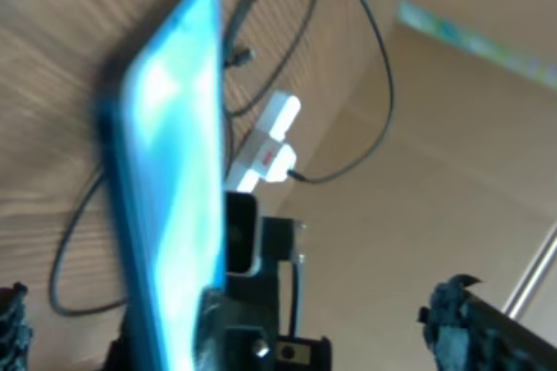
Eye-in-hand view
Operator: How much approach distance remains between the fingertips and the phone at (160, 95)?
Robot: approx. 2.1 centimeters
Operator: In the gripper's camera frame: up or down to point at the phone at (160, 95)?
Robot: up
